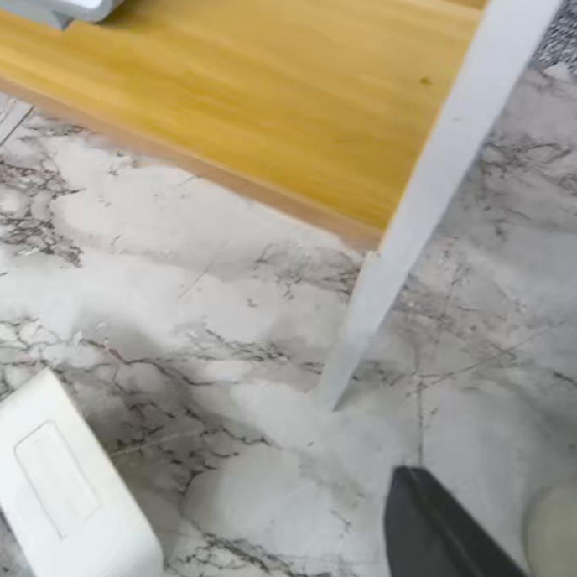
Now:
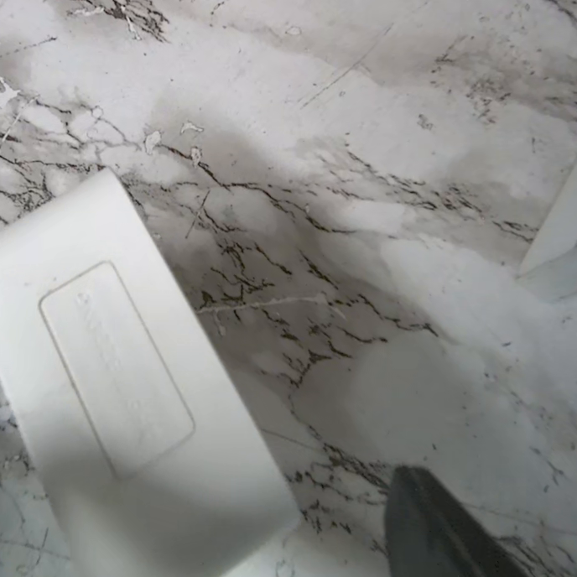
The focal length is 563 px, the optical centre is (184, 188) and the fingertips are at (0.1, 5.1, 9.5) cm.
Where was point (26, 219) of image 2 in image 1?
out of view
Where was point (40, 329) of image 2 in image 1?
[15, 464]
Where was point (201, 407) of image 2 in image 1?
[105, 493]
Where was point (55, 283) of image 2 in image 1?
[22, 438]
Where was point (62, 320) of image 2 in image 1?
[27, 456]
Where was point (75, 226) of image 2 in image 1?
[30, 405]
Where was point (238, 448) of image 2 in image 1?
[126, 511]
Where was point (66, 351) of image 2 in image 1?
[30, 474]
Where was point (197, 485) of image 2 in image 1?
[106, 534]
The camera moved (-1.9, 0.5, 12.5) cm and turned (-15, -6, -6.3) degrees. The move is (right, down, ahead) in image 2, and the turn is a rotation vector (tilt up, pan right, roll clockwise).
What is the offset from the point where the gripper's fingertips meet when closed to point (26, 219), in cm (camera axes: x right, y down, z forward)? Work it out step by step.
In image 1: out of view, so can't triangulate
Depth ≈ 12.8 cm
Right of the camera = (x - centre x) * depth / focal length = (26 - 184) * 12.8 / 563 = -3.6 cm
Down from the camera = (y - centre y) * depth / focal length = (219 - 188) * 12.8 / 563 = 0.7 cm
Offset = (right, down, depth) - fingertips = (-3.6, 0.7, 12.8) - (0.1, 5.1, 9.5) = (-3.7, -4.4, 3.3) cm
Between the fingers? no
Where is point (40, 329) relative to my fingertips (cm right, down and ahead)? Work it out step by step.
In image 1: (15, 464)
Lens distortion: small, but non-square pixels can throw off triangulation
Depth ≈ 11.7 cm
Right of the camera ≈ -3.0 cm
Down from the camera ≈ 2.7 cm
Offset = (right, down, depth) - fingertips = (-3.0, 2.7, 11.7) - (0.1, 5.1, 9.5) = (-3.1, -2.4, 2.2) cm
Between the fingers? no
